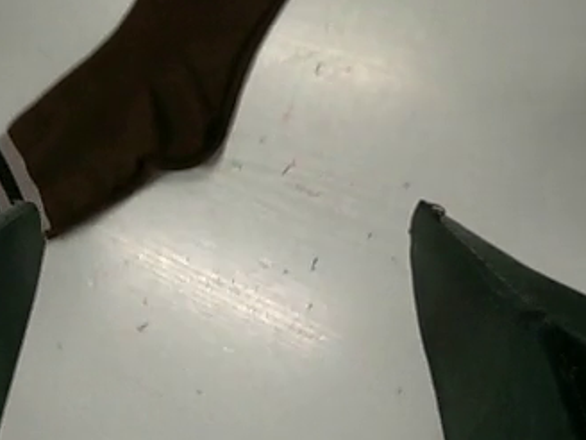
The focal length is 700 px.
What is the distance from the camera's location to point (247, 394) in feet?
1.288

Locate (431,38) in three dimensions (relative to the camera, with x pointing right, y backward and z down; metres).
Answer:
(0.071, -0.357, -0.093)

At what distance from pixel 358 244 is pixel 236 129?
9.2cm

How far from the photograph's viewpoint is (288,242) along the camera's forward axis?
0.384 metres

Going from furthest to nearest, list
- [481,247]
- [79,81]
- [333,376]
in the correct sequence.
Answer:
[79,81] → [333,376] → [481,247]

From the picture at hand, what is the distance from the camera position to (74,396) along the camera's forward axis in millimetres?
427

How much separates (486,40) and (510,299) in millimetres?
279

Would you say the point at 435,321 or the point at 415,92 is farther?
the point at 415,92

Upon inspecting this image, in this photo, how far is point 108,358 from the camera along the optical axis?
419 mm

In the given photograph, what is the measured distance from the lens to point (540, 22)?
1.117 ft

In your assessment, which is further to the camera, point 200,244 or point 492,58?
point 200,244

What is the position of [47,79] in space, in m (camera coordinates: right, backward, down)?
(-0.156, -0.431, -0.089)

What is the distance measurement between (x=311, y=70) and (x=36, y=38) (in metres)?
0.188

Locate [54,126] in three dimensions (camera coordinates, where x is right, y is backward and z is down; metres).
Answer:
(-0.148, -0.422, -0.058)

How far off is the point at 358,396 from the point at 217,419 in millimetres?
81

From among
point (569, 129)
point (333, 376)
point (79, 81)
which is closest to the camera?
point (569, 129)

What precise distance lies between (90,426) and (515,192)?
276mm

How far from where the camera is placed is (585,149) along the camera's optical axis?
33.7 centimetres

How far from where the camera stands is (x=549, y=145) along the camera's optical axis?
34.2cm

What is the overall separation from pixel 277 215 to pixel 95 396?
15.6 centimetres

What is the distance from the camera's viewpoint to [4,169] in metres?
0.438

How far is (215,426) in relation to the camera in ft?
1.308
